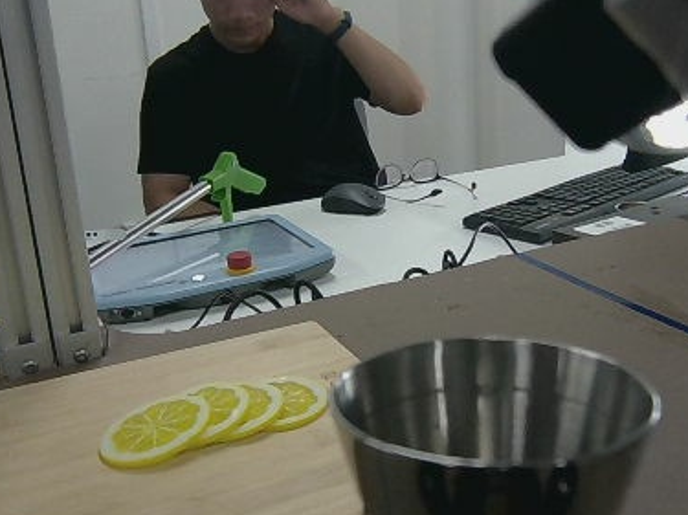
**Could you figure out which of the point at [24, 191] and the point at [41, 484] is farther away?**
The point at [24, 191].

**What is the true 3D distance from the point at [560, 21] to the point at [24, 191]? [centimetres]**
50.6 centimeters.

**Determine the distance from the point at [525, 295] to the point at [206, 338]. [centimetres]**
25.3 centimeters.

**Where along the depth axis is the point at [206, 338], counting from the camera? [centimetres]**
63.3 centimeters.

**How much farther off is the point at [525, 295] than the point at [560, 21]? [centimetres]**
57.6 centimeters.

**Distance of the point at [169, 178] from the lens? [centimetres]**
167.3 centimeters.

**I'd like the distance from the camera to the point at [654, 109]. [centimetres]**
10.6 centimeters.

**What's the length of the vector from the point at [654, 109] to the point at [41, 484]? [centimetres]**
40.2 centimeters.

